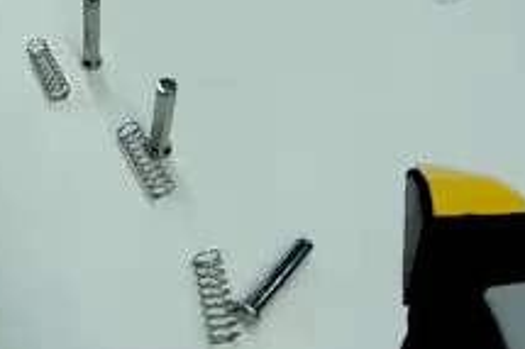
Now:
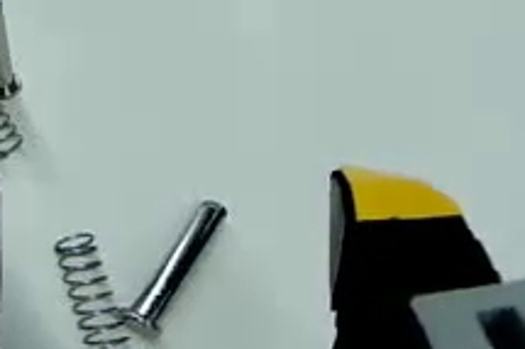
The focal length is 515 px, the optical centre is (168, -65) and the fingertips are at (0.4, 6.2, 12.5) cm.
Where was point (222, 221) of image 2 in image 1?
[309, 252]
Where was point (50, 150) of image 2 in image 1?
[192, 194]
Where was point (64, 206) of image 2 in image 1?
[203, 233]
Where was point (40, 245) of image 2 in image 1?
[183, 258]
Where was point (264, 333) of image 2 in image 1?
[333, 330]
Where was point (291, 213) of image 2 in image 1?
[360, 251]
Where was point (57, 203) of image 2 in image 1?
[197, 231]
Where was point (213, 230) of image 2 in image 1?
[303, 258]
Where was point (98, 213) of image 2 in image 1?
[225, 239]
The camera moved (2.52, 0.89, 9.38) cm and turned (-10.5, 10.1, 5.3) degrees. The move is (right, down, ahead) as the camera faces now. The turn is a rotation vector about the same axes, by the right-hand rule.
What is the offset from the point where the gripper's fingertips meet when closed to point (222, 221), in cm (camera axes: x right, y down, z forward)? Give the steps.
Same point in image 1: (309, 252)
Lens distortion: too large to triangulate
Depth by eye ~ 17.8 cm
Right of the camera ~ 2.1 cm
Down from the camera ~ 11.2 cm
From the fingertips = (right, down, depth) - fingertips = (2.1, 11.2, 17.8) - (0.4, 6.2, 12.5) = (1.7, 5.0, 5.3) cm
Between the fingers? no
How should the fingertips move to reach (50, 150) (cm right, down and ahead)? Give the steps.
Same point in image 1: (192, 194)
Lens distortion: too large to triangulate
Depth by eye ~ 19.7 cm
Right of the camera ~ -4.9 cm
Down from the camera ~ 8.9 cm
From the fingertips = (right, down, depth) - fingertips = (-4.9, 8.9, 19.7) - (0.4, 6.2, 12.5) = (-5.3, 2.7, 7.2) cm
Between the fingers? no
